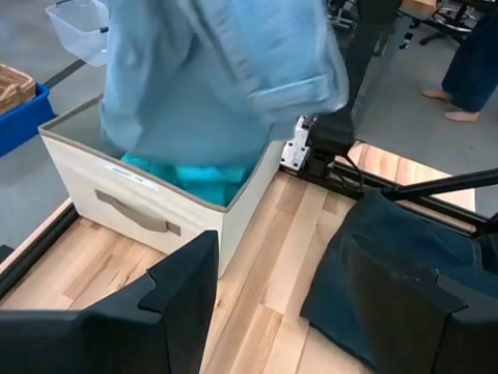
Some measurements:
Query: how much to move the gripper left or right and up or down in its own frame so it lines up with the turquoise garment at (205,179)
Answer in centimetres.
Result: left by 7.4 and down by 9.1
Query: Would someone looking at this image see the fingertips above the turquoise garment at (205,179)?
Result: no
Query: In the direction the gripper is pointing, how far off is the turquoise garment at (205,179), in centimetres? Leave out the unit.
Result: 35.4
